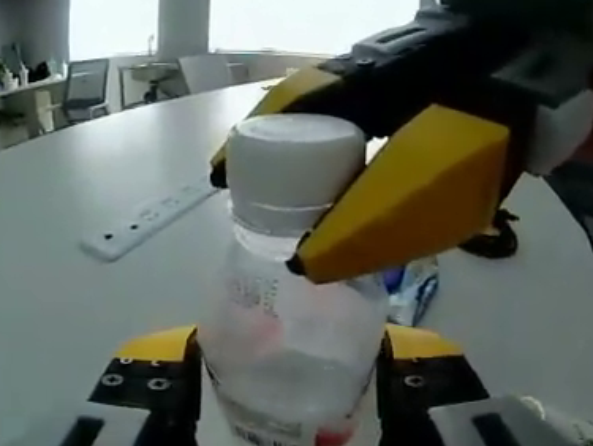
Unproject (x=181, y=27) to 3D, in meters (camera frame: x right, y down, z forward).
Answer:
(-1.095, -1.812, 2.605)

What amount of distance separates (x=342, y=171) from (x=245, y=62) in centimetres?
289.6

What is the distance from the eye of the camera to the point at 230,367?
0.09 metres

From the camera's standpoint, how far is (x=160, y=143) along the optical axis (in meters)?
0.64

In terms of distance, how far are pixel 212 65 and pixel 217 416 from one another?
66.96 inches

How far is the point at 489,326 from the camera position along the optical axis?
249 mm

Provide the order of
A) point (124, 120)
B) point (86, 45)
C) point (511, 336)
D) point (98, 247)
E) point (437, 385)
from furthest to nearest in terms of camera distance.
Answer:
1. point (86, 45)
2. point (124, 120)
3. point (98, 247)
4. point (511, 336)
5. point (437, 385)

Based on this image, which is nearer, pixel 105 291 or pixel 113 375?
pixel 113 375

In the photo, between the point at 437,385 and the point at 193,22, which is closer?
the point at 437,385

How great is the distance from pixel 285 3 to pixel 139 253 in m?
2.68

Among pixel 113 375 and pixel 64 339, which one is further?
pixel 64 339

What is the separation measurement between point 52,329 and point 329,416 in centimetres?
23.9

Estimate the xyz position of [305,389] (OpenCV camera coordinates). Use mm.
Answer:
(3, 45, 82)

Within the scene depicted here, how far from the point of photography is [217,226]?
37.2 centimetres

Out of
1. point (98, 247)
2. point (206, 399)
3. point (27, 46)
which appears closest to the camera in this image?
point (206, 399)

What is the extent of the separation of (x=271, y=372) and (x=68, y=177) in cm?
54.0

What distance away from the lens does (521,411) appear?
55 millimetres

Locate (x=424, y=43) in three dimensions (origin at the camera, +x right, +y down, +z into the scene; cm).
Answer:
(4.7, -6.3, 10.1)

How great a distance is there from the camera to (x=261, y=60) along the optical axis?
2541mm

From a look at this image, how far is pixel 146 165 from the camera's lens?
0.52 m

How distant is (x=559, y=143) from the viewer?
0.211 feet

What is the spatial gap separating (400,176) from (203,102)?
1.18 metres

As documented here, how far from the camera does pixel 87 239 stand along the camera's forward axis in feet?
1.05
